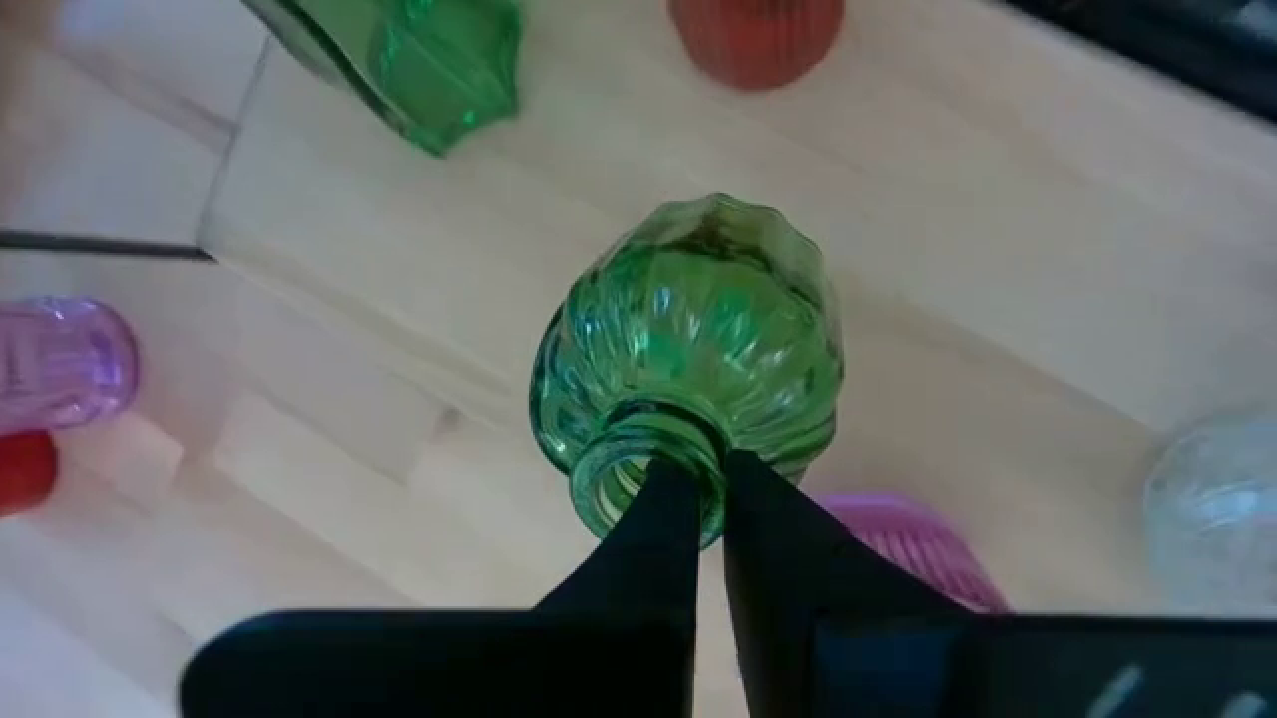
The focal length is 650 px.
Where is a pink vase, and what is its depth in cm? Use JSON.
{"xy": [68, 350], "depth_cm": 30.0}
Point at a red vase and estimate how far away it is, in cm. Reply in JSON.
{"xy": [755, 40], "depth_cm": 17.3}
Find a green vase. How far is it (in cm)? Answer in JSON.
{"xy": [689, 358], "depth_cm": 11.5}
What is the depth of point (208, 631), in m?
0.339
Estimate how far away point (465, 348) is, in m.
0.238
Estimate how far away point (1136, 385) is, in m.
0.191
